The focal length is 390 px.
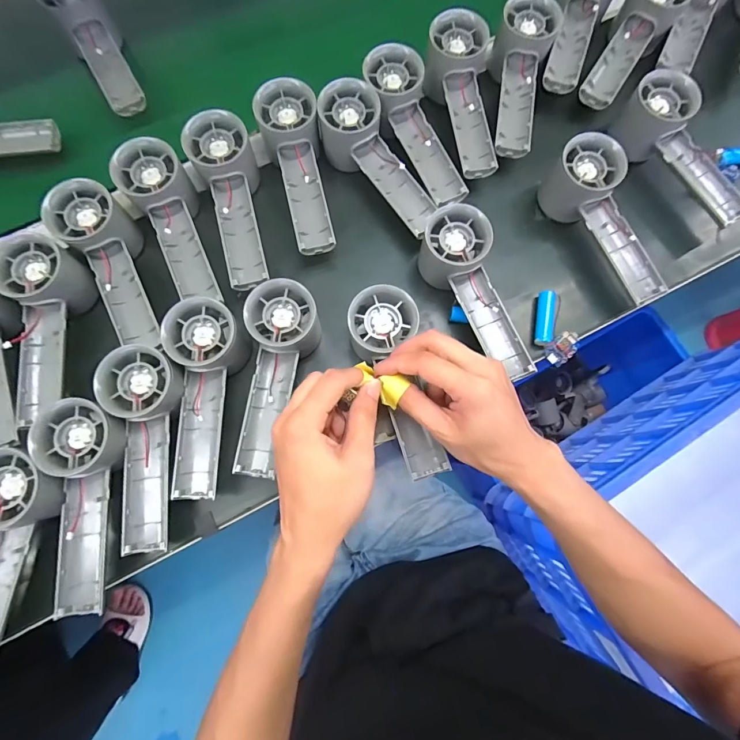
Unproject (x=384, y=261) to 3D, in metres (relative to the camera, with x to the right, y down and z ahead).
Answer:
(0.014, -0.107, 0.387)

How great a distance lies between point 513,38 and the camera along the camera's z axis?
1.259ft

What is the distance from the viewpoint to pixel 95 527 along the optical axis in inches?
12.10

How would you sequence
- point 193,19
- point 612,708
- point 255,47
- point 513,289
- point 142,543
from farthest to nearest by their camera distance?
point 255,47, point 193,19, point 513,289, point 142,543, point 612,708

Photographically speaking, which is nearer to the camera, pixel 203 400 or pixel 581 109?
pixel 203 400

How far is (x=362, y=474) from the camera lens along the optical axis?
25.8cm

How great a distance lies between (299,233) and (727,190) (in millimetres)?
402

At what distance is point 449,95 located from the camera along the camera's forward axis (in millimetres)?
387

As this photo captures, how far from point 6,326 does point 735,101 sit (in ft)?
2.547

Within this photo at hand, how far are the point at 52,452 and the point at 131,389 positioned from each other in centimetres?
6.9

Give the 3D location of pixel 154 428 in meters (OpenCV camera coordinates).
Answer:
(-0.176, 0.048, 0.320)

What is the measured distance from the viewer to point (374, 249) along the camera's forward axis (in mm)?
388

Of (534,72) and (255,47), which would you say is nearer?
(534,72)

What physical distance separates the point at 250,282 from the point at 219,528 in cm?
21.7

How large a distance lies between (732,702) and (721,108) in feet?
1.868

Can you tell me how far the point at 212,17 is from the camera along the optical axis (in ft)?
2.670

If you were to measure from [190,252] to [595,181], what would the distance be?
0.372m

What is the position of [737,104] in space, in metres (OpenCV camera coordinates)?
(0.414, -0.299, 0.441)

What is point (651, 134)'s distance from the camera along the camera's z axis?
37.8cm

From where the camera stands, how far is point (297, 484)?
0.253m

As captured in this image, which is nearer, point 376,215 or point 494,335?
point 494,335

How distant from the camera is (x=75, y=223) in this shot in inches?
13.29

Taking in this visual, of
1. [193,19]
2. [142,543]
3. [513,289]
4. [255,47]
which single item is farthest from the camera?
[255,47]
